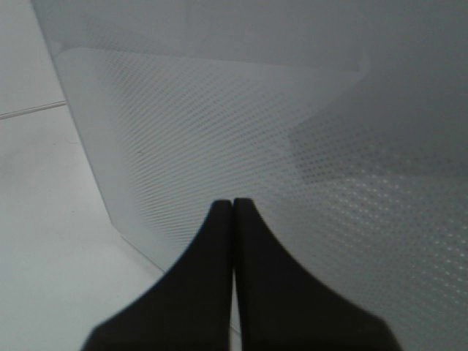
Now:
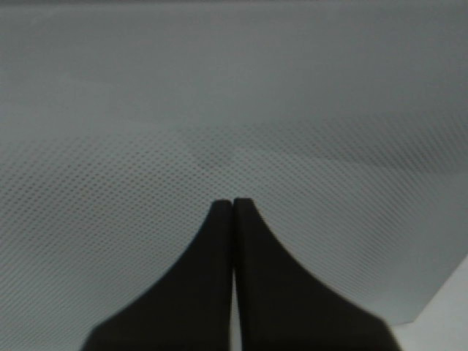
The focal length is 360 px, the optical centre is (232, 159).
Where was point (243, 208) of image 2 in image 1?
on the gripper
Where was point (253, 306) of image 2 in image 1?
on the gripper
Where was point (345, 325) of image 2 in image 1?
on the gripper
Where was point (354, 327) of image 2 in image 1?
on the gripper
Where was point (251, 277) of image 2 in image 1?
on the gripper
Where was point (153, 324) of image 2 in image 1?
on the gripper
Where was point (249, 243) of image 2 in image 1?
on the gripper
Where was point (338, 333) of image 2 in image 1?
on the gripper
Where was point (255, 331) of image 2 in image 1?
on the gripper
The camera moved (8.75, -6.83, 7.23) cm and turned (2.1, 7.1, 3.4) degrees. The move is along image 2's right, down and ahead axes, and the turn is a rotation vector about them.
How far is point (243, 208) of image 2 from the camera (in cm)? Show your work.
In image 1: it moves with the camera, so can't triangulate
Depth by eye: about 11.0 cm
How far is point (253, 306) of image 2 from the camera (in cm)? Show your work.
In image 1: it moves with the camera, so can't triangulate
Depth by eye: about 6.4 cm
